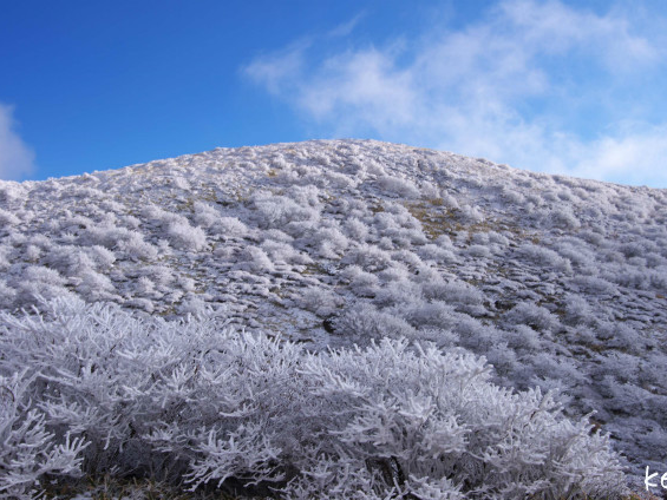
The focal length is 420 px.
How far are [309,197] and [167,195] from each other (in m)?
5.81

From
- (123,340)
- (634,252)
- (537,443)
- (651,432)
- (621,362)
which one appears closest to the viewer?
(537,443)

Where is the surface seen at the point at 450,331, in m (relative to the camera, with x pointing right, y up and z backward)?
(2.46, -1.72, -8.65)

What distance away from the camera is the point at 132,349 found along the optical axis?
4.25m

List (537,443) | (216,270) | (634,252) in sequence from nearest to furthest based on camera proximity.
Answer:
(537,443) < (216,270) < (634,252)

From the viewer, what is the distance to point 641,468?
217 inches

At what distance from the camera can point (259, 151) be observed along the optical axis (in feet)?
83.2

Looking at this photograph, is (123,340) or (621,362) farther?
(621,362)

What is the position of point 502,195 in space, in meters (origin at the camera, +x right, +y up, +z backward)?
(8.51, 2.77, -20.67)

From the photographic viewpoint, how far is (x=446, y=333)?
844 centimetres

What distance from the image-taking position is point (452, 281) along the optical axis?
11.7m

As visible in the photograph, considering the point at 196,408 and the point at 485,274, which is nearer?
the point at 196,408

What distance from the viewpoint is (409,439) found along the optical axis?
3329 mm

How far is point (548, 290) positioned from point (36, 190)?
2008 centimetres

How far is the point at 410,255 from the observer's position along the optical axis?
43.5 ft

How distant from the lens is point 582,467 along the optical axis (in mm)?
3340

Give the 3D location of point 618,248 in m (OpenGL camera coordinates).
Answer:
(10.85, 0.07, -15.52)

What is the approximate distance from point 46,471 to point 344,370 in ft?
8.37

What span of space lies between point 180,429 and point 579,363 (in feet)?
25.4

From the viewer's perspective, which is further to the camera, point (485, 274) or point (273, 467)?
point (485, 274)

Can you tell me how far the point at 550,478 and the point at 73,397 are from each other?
14.2 ft

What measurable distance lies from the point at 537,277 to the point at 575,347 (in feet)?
13.2

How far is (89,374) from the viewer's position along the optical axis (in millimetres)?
3723
